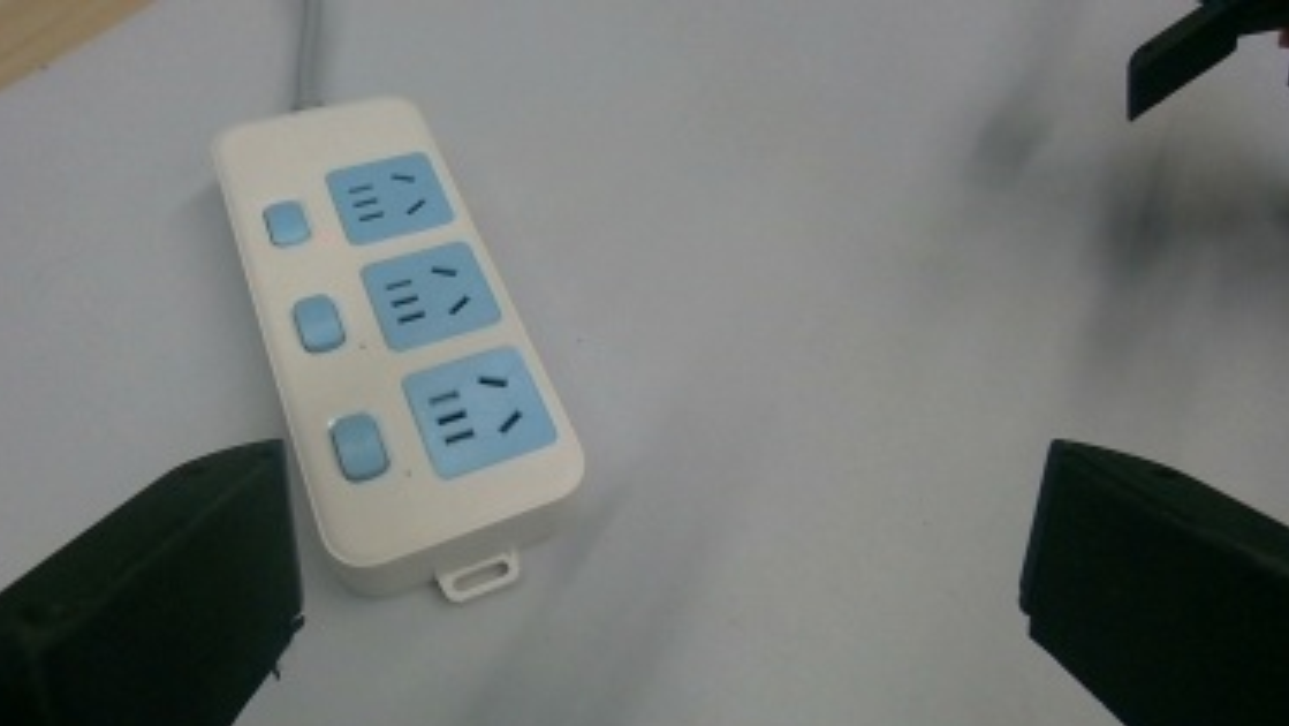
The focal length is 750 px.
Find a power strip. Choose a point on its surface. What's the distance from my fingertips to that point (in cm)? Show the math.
Where the fingertips would meet: at (655, 465), depth ≈ 11.4 cm
Power strip: at (437, 444), depth ≈ 20.0 cm
Forward = object depth − fingertip depth = 20.0 − 11.4 = 8.6 cm
Right of the fingertips ≈ -5.1 cm
Down from the fingertips ≈ 0.0 cm
Straight-line distance = √(forward² + right² + down²) = √(8.6² + (-5.1)² + 0.0²) = 10.0 cm
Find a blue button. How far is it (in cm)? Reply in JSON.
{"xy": [354, 430], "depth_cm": 19.8}
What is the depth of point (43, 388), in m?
0.227
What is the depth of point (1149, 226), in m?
0.320
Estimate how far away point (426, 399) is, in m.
0.206
